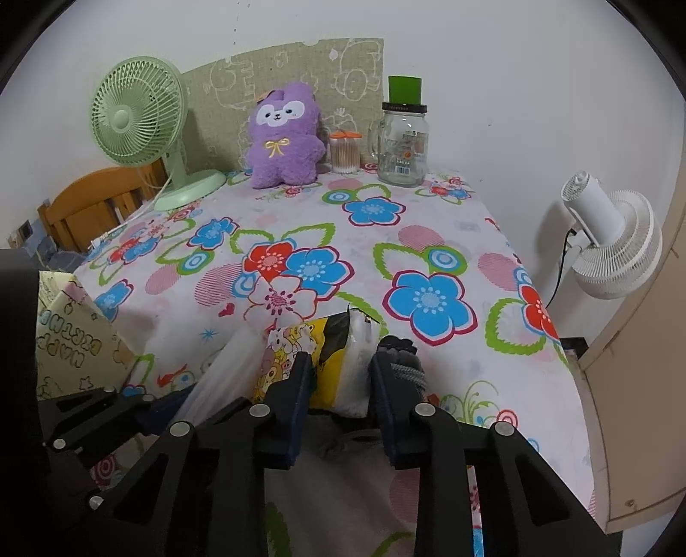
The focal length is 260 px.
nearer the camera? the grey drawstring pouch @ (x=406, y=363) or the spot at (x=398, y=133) the grey drawstring pouch @ (x=406, y=363)
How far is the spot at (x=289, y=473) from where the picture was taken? 12.5 cm
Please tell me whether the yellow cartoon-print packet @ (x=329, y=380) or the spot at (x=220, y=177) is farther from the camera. the spot at (x=220, y=177)
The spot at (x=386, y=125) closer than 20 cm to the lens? no
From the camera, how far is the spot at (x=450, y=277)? 23.8 cm
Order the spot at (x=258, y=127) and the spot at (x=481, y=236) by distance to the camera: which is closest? the spot at (x=481, y=236)
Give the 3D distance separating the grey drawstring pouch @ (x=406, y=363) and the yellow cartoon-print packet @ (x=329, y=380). 4.9 cm
